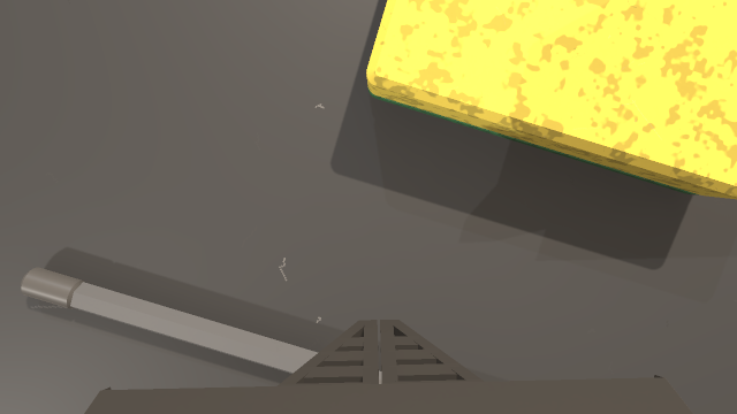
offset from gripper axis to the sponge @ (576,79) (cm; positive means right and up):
4.3, 5.6
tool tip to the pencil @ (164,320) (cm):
6.1
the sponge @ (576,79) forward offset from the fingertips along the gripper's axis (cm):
1.4
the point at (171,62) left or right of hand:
left
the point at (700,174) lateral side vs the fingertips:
right
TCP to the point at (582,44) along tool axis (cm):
1.6
